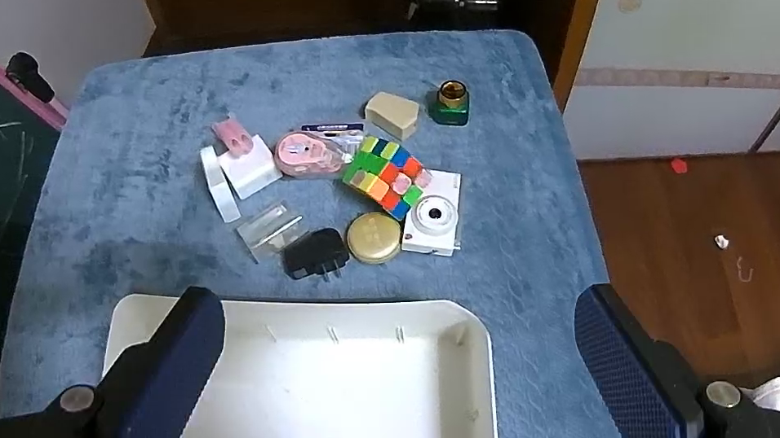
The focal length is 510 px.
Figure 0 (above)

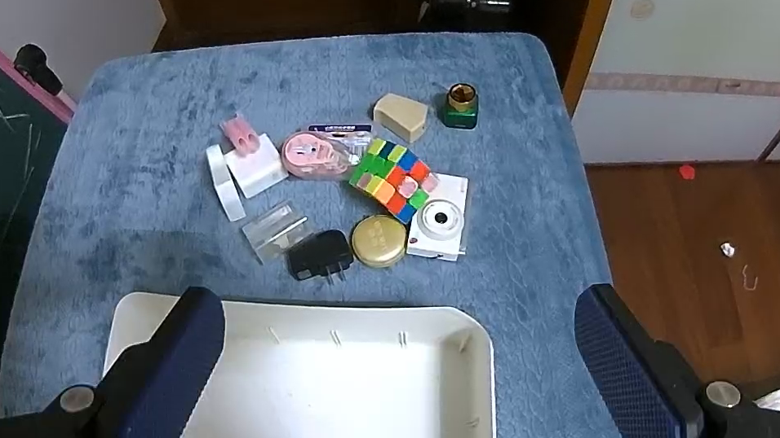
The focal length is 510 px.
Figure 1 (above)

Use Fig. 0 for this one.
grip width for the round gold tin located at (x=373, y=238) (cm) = 5.4
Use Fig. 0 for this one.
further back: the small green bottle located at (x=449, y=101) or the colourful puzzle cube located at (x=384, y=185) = small green bottle
